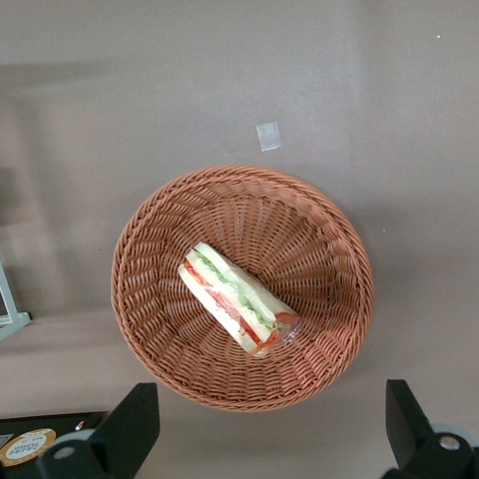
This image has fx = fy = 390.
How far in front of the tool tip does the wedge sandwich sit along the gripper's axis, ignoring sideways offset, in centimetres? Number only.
21.9
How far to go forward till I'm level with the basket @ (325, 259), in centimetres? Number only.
30.5
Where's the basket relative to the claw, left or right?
right
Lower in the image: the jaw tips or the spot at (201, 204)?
the jaw tips
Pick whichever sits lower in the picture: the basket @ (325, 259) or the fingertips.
the fingertips
